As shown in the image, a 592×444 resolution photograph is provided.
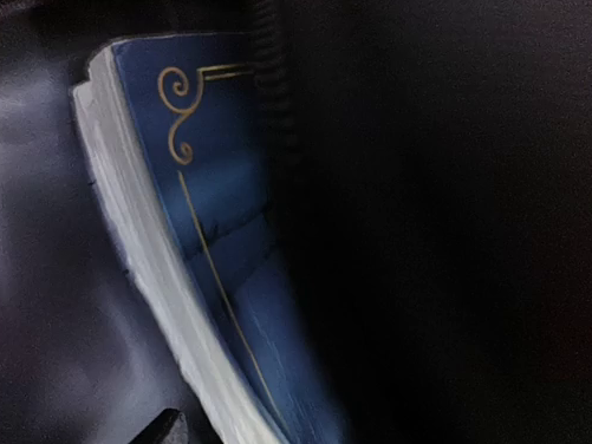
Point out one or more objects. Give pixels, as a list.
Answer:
- blue book (231,245)

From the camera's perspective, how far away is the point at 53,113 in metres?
0.10

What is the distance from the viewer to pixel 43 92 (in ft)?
0.33

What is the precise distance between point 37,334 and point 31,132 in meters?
0.06

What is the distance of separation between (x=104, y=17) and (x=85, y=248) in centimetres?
7.5

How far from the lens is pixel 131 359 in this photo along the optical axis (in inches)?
4.82

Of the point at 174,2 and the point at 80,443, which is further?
the point at 174,2

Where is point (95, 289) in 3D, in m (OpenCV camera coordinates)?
(-0.063, 0.021, 0.114)

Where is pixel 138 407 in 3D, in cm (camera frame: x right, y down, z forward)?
(-5.5, 6.4, 12.3)

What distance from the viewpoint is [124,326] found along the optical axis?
0.396ft

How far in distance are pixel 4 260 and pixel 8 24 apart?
6.9 centimetres

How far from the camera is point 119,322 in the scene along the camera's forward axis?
0.12m

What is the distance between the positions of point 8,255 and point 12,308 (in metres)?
0.02

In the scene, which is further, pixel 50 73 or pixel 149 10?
pixel 149 10

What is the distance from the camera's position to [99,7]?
0.11 meters

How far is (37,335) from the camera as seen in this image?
10.1cm

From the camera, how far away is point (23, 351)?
0.10m
